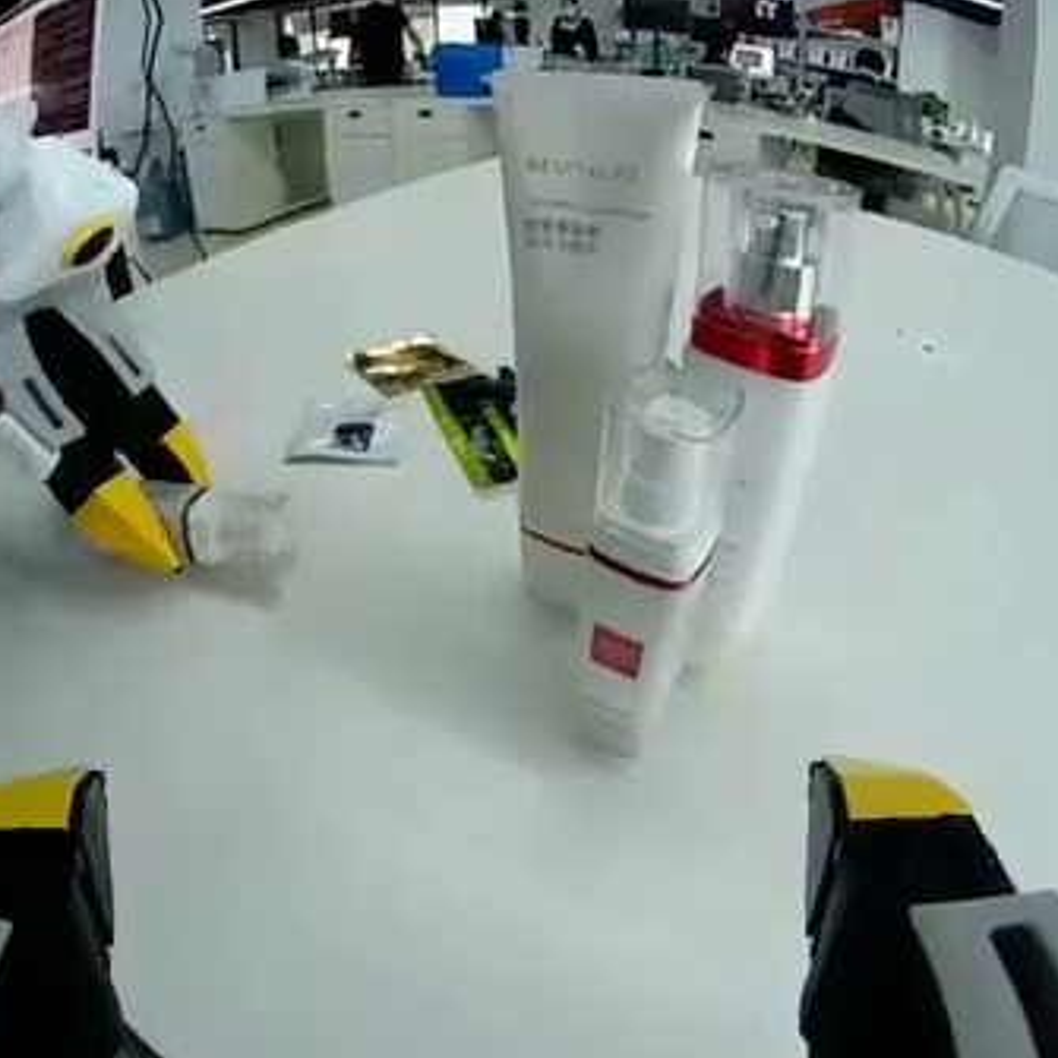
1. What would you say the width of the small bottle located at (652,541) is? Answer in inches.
Approx. 1 in
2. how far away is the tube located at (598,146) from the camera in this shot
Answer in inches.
Approx. 6 in
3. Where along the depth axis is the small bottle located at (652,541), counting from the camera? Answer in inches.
Approx. 6 in
